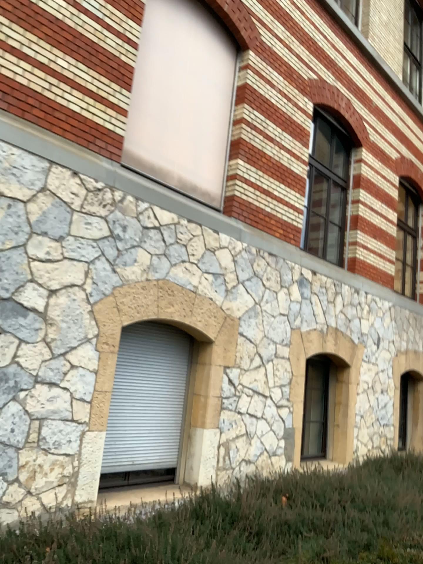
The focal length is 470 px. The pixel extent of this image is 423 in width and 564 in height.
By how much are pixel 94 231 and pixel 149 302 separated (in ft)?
2.97

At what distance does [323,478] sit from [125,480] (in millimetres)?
2023

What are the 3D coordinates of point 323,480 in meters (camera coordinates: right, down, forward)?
(1.06, 1.92, 4.42)

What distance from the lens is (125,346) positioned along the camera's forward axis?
4859 mm

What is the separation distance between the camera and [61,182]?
164 inches

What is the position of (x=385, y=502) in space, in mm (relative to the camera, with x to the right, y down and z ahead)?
(1469, 1902, 3959)

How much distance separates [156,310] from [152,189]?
127 centimetres

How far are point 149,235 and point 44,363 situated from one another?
1665 mm

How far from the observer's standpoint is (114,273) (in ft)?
14.9

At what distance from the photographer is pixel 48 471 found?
3902mm

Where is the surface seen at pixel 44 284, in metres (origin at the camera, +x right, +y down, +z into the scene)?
(-1.40, 0.07, 3.95)

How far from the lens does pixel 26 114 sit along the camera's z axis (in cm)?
407

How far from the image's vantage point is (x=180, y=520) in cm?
308

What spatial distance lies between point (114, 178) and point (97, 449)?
2566 millimetres

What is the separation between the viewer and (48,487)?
153 inches

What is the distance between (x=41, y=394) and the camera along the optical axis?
391cm

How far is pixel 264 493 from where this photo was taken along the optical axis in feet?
12.3

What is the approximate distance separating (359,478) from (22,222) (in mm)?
3898
